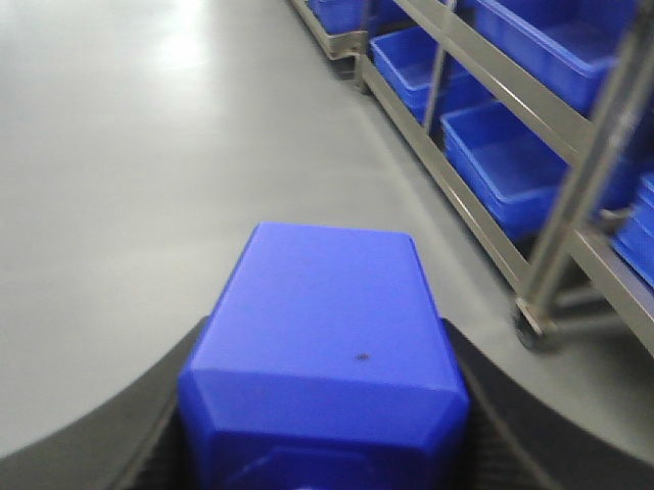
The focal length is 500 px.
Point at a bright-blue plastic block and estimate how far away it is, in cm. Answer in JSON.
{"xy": [321, 382], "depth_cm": 8.4}
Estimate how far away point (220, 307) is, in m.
0.101
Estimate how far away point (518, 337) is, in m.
1.308
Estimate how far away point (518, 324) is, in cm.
129.2
